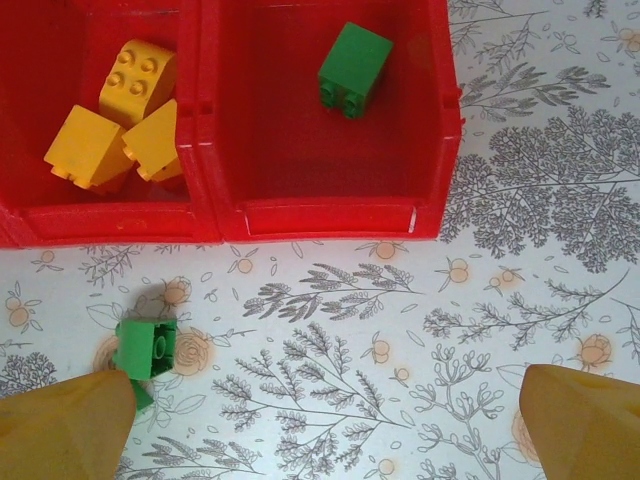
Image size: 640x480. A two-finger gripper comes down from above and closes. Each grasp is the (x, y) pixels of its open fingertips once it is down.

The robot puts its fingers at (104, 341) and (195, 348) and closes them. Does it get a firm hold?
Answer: Yes

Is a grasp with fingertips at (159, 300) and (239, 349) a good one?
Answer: No

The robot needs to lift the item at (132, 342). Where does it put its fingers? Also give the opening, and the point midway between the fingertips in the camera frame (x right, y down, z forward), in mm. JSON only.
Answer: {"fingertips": [[110, 343], [188, 346]], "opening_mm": 49, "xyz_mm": [-107, 65, 238]}

